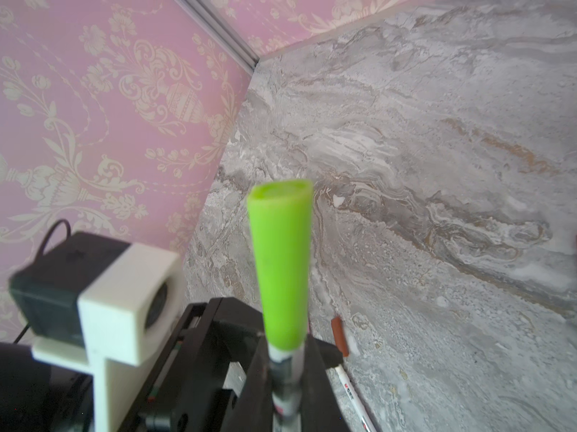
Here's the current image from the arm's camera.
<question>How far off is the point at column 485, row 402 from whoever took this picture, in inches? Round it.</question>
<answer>9</answer>
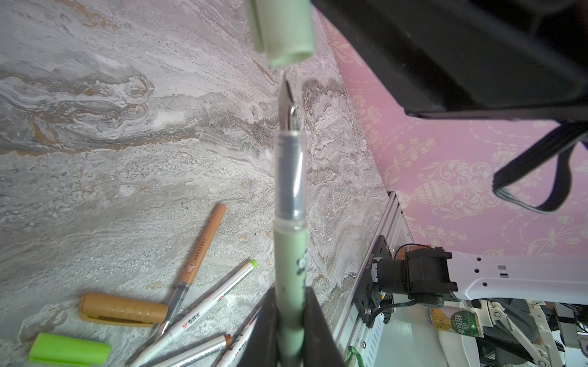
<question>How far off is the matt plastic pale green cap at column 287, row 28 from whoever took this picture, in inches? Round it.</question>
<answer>2</answer>
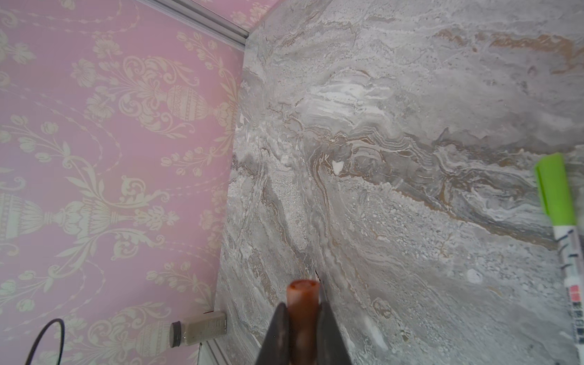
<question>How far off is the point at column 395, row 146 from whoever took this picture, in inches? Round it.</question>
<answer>10</answer>
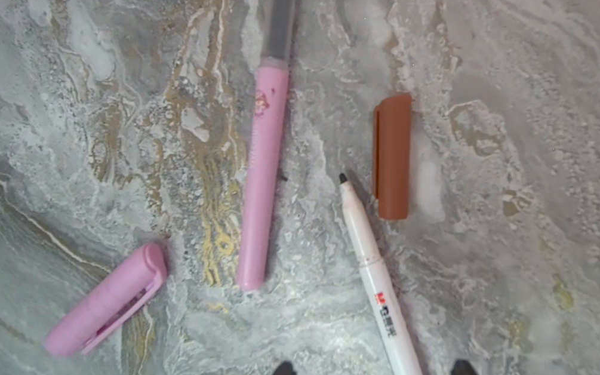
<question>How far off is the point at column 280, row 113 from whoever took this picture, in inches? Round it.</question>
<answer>6</answer>
